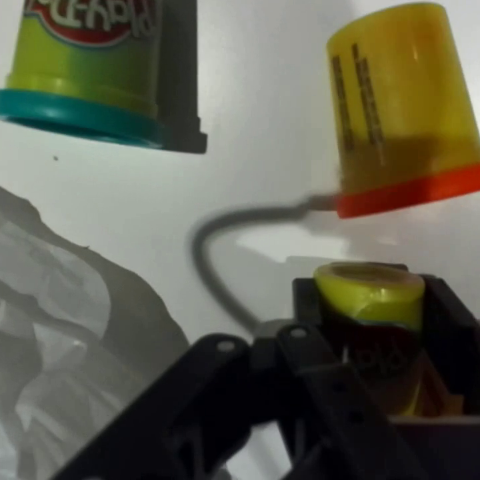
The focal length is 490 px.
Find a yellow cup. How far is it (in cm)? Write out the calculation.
Location: (417, 162)
Edges: (335, 120), (468, 92)
Apparent size = √((468 − 335)² + (120 − 92)²) = 136 px
Real size ≈ 3.8 cm
Distance = focal length × real size / apparent size = 490 × 3.8 / 136 = 13.7 cm
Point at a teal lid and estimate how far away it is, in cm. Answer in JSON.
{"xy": [49, 112], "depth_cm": 13.3}
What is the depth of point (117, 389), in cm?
16.7
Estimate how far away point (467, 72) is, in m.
0.172
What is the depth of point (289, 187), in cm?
18.4
